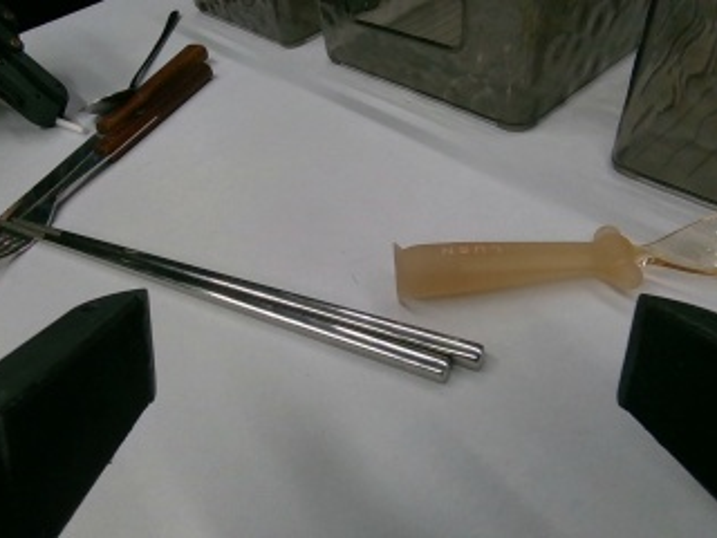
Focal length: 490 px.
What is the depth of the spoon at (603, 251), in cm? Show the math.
Real span ≈ 2.0 cm
Opposite edges: (601, 228), (608, 284)
Apparent span = √((608 - 601)² + (284 - 228)²) = 56 px
Depth = focal length · real span / apparent span = 490 · 2.0 / 56 = 17.5 cm
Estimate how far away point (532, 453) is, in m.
0.132
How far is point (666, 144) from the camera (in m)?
0.176
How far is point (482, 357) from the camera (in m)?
0.152
